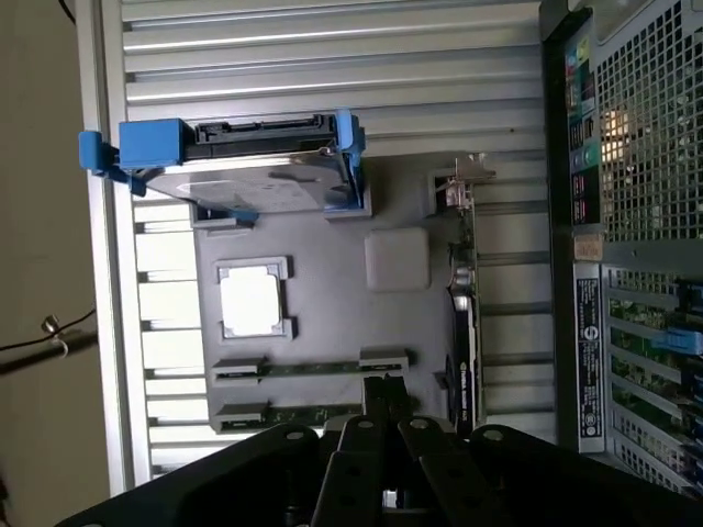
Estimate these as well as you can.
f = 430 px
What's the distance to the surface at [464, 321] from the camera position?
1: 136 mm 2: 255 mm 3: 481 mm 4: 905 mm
2
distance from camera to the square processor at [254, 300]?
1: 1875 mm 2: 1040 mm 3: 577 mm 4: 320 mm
4
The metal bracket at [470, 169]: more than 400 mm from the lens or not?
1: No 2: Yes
1
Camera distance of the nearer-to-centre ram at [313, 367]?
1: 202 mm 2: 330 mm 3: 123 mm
2
